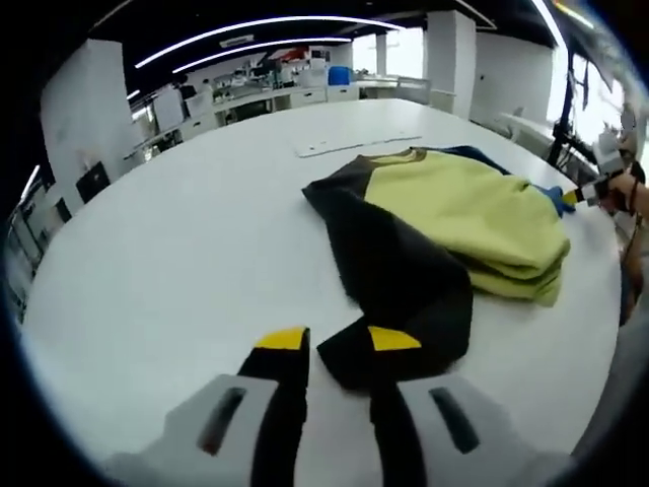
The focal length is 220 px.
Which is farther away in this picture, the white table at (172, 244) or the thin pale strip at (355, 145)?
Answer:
the thin pale strip
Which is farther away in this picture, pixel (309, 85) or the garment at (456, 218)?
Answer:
pixel (309, 85)
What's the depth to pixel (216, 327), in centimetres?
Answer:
14.7 centimetres
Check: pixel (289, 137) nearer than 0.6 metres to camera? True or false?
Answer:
true
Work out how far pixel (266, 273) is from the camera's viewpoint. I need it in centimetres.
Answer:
18.6 centimetres
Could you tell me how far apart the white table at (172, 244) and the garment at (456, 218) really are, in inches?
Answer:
13.5 inches
